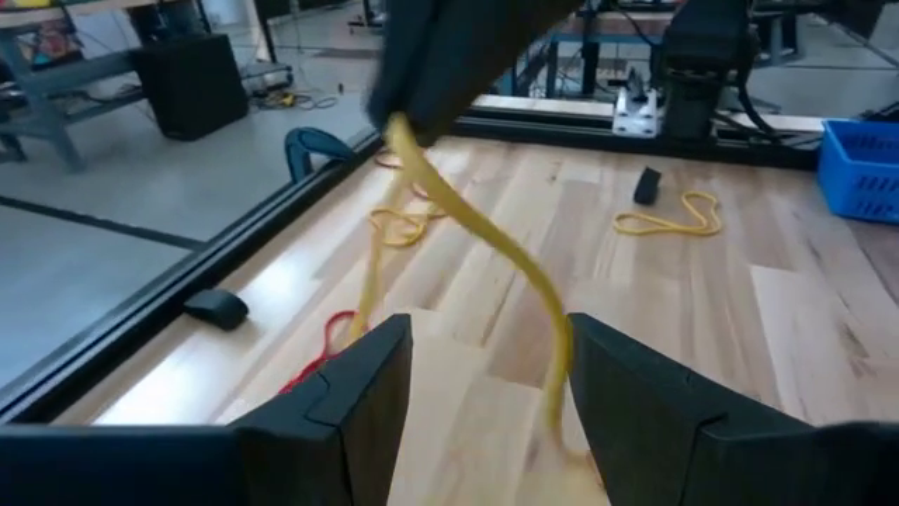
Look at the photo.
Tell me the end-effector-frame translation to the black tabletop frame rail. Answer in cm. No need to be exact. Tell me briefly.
Go 25 centimeters to the left, 11 centimeters down and 14 centimeters forward.
